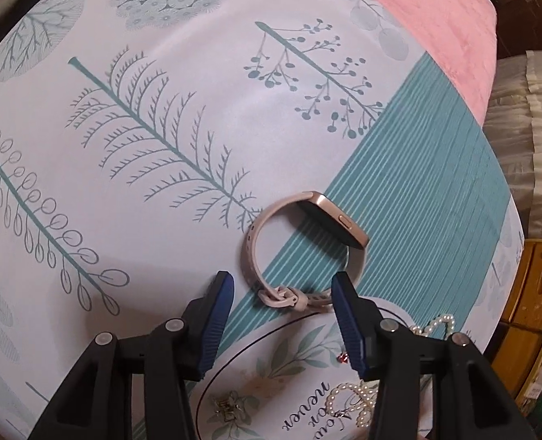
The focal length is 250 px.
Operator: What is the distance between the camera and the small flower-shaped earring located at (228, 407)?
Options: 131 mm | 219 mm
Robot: 131 mm
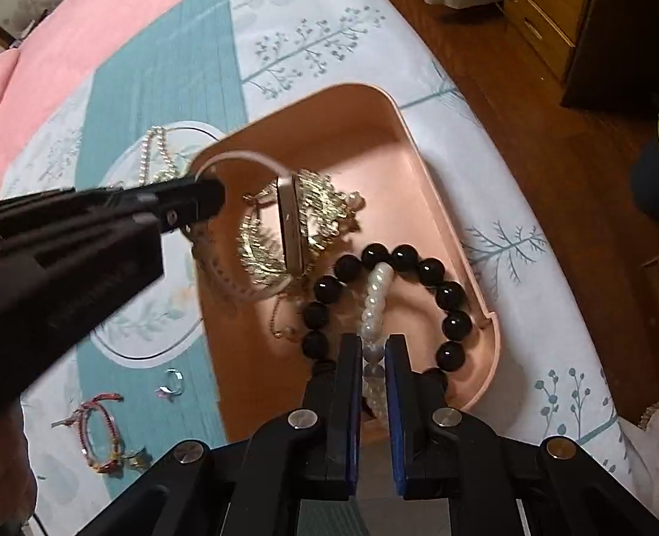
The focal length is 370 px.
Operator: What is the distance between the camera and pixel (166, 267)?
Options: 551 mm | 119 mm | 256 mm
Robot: 256 mm
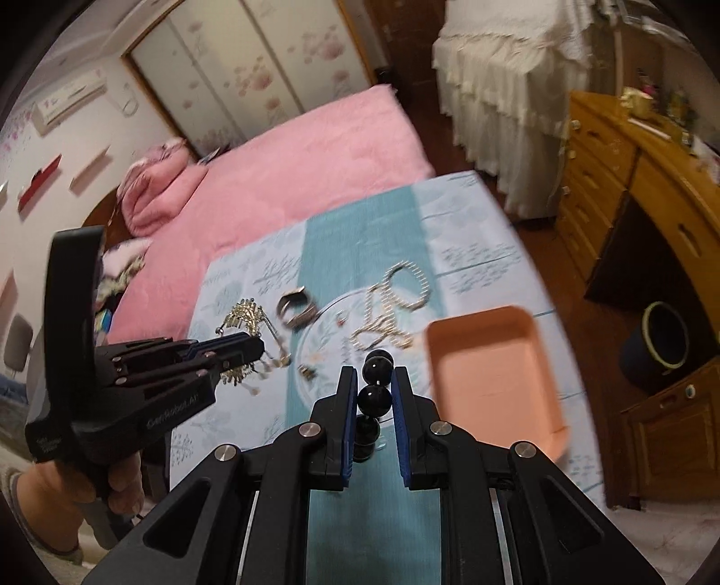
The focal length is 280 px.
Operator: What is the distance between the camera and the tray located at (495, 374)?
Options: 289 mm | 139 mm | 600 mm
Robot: 289 mm
